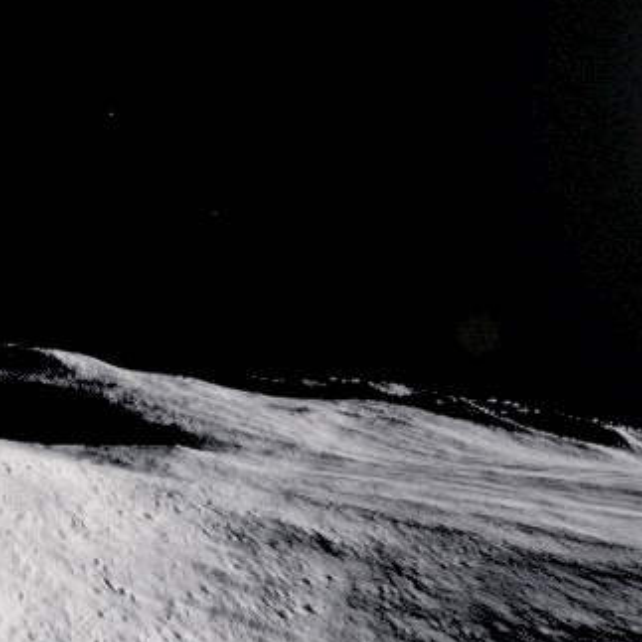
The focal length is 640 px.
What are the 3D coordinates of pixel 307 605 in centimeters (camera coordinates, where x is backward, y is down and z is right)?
(-4982, 2392, -107)

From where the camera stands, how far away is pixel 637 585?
211 ft

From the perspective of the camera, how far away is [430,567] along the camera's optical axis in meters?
64.1

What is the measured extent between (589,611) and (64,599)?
153ft

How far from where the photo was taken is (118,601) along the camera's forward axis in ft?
135

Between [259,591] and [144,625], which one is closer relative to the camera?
[144,625]

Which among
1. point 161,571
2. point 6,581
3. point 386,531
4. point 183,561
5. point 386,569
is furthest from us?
point 386,531

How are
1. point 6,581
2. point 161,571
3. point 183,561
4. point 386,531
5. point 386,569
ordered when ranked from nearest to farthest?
point 6,581, point 161,571, point 183,561, point 386,569, point 386,531

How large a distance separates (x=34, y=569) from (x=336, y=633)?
862 inches

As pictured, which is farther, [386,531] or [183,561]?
[386,531]

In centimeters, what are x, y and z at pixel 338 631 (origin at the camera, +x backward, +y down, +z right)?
(-4637, 2443, 144)

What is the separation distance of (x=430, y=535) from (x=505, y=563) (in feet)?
35.5

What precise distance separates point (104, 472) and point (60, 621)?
1527 inches

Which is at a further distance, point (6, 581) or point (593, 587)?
point (593, 587)

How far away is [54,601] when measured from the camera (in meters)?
38.0

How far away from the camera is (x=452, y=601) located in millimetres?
55551

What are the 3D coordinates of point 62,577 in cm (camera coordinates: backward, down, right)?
(-4140, 1752, -1708)

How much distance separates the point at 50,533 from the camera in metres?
47.2

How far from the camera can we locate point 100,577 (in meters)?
43.7

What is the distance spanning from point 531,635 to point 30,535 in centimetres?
4067

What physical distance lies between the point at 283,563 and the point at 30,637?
2823 cm

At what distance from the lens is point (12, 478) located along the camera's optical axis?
54.5 m

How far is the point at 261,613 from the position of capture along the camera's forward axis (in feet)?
153
